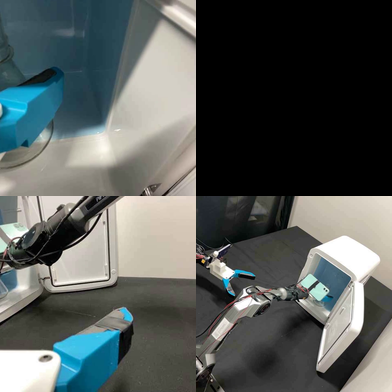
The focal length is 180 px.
Q1. From the camera, how far is the point at (155,94) (inches)? Round it.
A1. Approx. 5 in.

Q2. Need the farther of the point at (166,29) and the point at (66,134) from the camera.
A2. The point at (66,134).

Q3. Now find how far the point at (63,66) is from the point at (66,134). In inches, please. Round it.
A3. Approx. 5 in.

Q4. More than 23 in between the camera and the point at (85,80)? Answer yes or no.
A4. No.

Q5. what is distance of the point at (180,43) to the camera
In inches, please. Round it.
A5. Approx. 4 in.

Q6. Tell me the distance from the viewpoint to the point at (192,81). In inches, please. Round it.
A6. Approx. 3 in.

